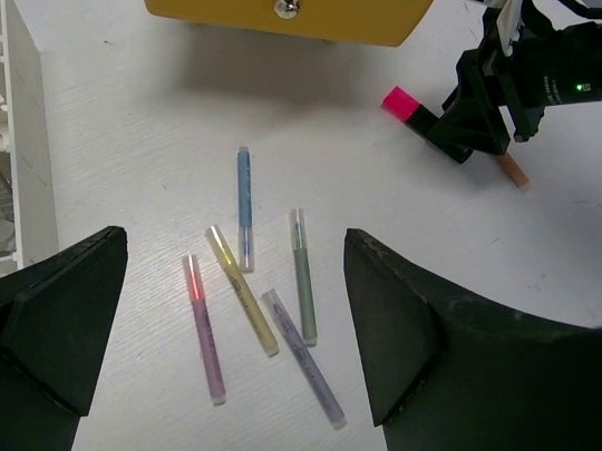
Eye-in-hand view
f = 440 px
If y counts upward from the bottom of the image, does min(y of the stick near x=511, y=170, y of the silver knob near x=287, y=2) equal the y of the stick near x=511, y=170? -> yes
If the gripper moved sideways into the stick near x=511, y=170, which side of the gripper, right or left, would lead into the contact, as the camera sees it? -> right
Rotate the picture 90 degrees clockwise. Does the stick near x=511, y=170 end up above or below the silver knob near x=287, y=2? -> below
